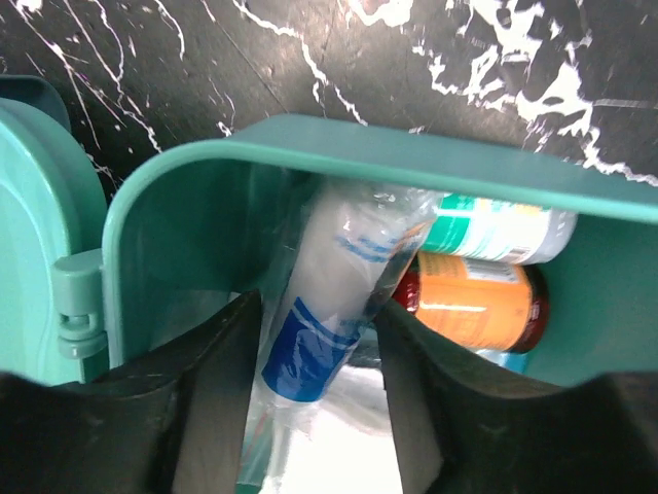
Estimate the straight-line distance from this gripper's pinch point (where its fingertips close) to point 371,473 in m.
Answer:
0.087

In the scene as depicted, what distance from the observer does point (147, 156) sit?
0.189m

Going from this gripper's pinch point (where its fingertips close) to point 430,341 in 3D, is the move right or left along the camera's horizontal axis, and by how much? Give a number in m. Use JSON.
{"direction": "right", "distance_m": 0.027}

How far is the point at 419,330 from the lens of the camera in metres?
0.102

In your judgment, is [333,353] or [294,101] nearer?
[333,353]

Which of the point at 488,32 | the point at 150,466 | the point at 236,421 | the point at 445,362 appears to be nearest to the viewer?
the point at 150,466

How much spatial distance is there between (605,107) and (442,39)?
3.20 inches

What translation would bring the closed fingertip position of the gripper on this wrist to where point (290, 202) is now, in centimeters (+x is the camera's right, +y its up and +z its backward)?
(-1.2, 4.0, -3.2)

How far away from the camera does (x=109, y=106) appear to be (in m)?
0.181

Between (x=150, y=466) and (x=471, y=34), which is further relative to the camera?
(x=471, y=34)

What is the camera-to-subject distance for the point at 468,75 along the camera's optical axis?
17.5 centimetres

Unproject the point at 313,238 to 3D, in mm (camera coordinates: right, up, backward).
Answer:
(-2, 3, -113)

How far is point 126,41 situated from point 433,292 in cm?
16.8

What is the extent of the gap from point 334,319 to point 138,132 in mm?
133

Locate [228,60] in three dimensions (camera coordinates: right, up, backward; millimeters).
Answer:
(-40, 82, -173)

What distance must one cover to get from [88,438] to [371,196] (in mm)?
79

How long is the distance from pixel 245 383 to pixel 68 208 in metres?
0.066

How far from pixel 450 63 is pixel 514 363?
13.8cm

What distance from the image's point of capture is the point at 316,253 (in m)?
0.113

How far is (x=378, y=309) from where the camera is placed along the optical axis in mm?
128

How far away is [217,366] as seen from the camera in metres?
0.089

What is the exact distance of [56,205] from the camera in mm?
88

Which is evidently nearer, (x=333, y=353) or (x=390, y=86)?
(x=333, y=353)

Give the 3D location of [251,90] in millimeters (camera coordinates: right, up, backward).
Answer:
(-31, 71, -178)

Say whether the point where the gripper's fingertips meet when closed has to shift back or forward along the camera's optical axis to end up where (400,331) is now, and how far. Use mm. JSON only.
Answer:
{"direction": "back", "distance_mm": 46}

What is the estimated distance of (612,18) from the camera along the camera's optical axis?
16.6cm

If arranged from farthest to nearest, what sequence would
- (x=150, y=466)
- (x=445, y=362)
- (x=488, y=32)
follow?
(x=488, y=32), (x=445, y=362), (x=150, y=466)
